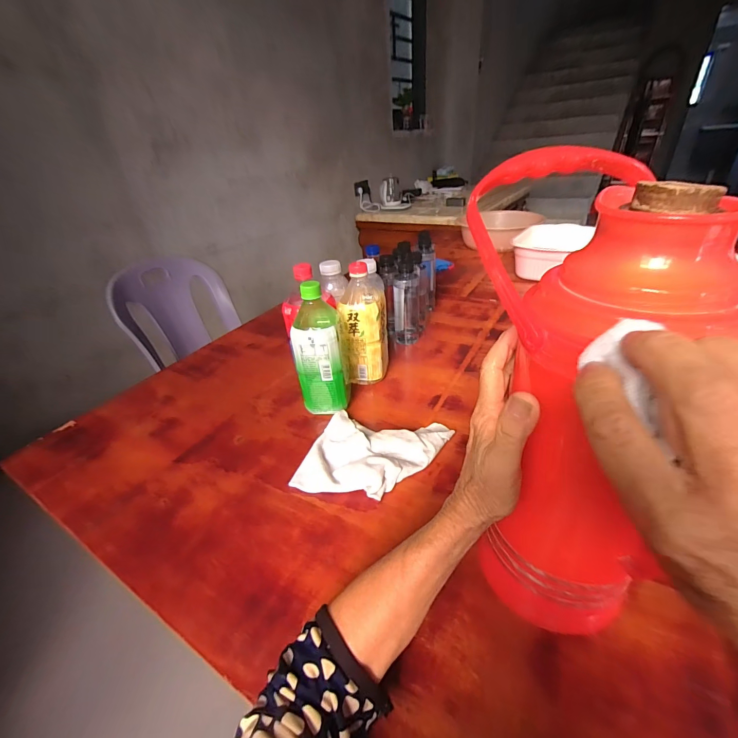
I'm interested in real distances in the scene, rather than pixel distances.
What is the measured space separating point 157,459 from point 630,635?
611mm

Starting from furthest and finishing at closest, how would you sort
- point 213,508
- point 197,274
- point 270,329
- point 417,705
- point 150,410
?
point 197,274
point 270,329
point 150,410
point 213,508
point 417,705

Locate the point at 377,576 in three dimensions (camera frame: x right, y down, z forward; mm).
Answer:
(7, 159, 268)

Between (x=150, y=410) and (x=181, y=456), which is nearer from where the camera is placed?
(x=181, y=456)

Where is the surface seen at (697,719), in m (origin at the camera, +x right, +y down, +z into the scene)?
(0.248, 0.264, 0.265)

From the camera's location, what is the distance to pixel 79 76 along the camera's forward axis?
1.279 metres

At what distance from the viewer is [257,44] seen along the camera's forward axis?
1.782m

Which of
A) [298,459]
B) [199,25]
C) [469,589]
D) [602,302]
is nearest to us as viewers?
[602,302]

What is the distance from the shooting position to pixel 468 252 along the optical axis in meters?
1.401

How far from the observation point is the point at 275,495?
0.477m

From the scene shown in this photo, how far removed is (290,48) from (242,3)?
306mm

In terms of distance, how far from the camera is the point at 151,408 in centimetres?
65.7

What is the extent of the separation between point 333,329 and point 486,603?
1.242 ft

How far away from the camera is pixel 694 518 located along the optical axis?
128 millimetres

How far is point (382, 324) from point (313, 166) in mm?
2019

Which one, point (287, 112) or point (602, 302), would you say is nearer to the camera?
point (602, 302)

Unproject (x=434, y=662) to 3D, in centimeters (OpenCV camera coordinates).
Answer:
(5.8, 26.0, 31.0)

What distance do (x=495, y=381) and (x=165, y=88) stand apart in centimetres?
199.2

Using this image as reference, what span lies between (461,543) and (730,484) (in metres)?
0.172

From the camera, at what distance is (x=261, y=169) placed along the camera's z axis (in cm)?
196.9

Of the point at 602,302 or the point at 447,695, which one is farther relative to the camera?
the point at 447,695

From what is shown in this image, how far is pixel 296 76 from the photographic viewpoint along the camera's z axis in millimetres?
2013

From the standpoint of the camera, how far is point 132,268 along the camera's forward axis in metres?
1.016
